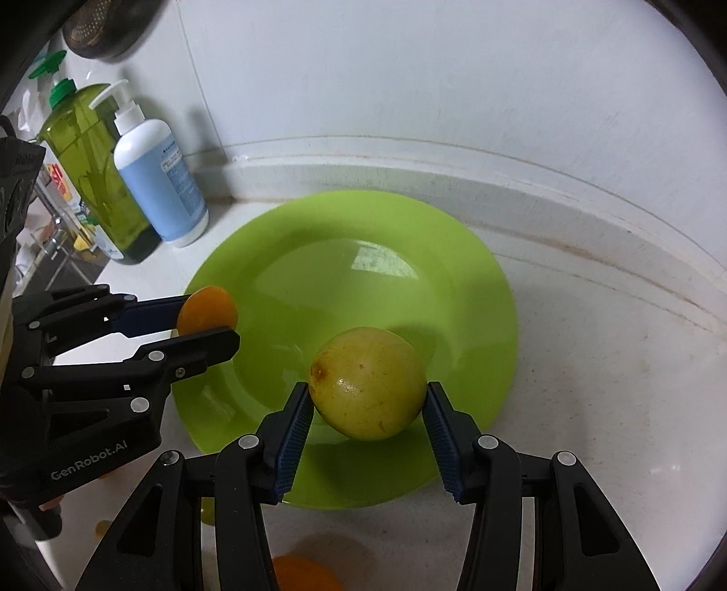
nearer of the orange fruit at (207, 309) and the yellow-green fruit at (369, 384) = the yellow-green fruit
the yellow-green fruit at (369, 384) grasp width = 0.044 m
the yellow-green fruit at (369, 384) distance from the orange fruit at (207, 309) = 0.092 m
